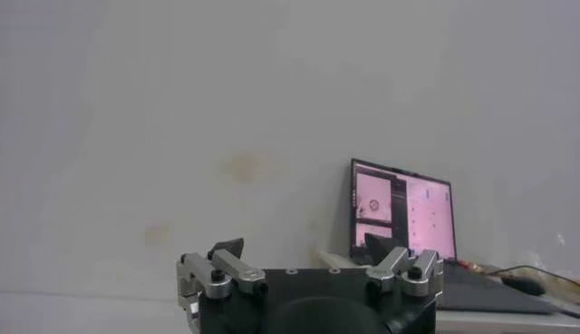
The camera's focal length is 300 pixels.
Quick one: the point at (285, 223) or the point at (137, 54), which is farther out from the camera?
the point at (285, 223)

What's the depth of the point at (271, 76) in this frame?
29.1 inches

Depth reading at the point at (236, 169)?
28.0 inches

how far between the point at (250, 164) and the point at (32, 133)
17.0 inches

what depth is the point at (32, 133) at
22.6 inches

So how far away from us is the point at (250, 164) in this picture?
28.5 inches

